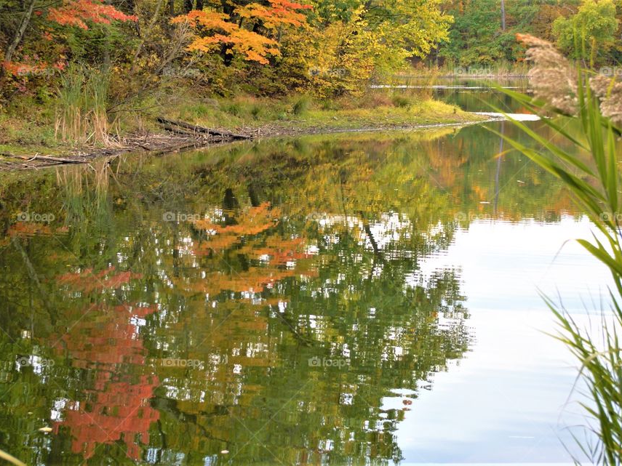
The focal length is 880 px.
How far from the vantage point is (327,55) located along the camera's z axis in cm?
3153

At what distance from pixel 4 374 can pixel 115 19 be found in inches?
763

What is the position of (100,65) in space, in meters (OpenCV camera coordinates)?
(-5.40, -4.30, 22.51)

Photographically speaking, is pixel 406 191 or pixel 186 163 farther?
pixel 186 163

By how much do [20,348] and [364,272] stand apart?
3.94 metres

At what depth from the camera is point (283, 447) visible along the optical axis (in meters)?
4.84

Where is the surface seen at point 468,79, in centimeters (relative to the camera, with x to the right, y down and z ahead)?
(1280, -1250, 7154)

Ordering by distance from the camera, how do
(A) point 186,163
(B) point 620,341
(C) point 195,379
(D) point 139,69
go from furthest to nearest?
1. (D) point 139,69
2. (A) point 186,163
3. (B) point 620,341
4. (C) point 195,379

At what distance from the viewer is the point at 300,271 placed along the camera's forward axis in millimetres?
9242

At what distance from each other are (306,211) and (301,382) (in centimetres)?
785

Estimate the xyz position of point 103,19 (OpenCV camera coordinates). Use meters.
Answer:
(-4.79, -4.93, 20.32)

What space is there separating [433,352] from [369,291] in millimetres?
1869

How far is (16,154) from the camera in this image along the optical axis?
1793 centimetres

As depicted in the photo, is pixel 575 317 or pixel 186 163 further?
pixel 186 163

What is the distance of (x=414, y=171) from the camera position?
19214 millimetres

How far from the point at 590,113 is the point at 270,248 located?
757 cm

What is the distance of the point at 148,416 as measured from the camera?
516cm

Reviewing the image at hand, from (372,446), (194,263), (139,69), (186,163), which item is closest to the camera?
(372,446)

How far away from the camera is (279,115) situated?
30221 mm

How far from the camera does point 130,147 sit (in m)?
21.6

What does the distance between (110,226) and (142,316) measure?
4530mm

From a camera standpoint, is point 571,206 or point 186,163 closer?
point 571,206

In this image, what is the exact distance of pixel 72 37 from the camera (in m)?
22.3
